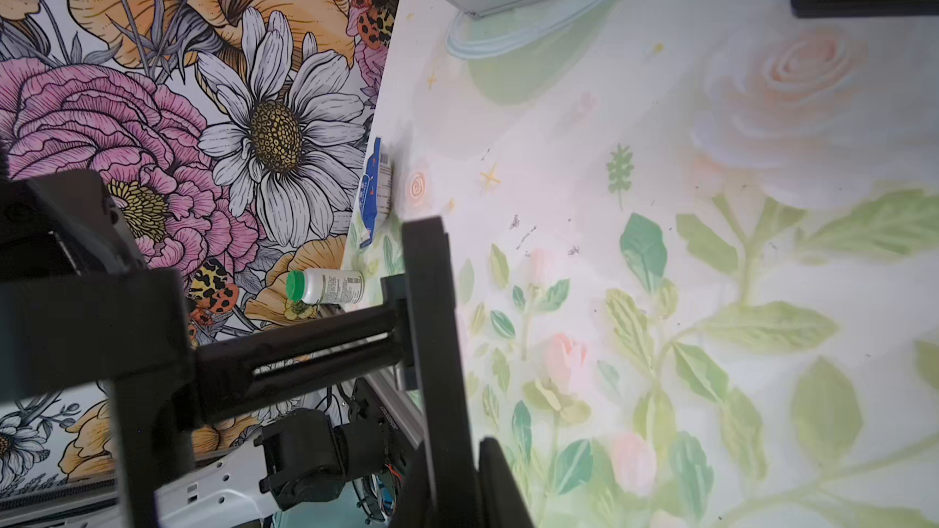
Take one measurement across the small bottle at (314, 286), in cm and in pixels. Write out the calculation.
Real size: about 11.0 cm
Endpoints: (287, 286), (364, 286)
Apparent size = 364 - 287 = 77 px
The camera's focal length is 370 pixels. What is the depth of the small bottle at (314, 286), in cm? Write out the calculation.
Depth = focal length * real size / apparent size = 370 * 11.0 / 77 = 52.9 cm
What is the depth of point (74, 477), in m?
0.56
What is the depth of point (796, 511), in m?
0.19
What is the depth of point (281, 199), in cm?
62.0
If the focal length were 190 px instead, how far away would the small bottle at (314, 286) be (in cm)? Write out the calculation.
Depth = focal length * real size / apparent size = 190 * 11.0 / 77 = 27.1 cm
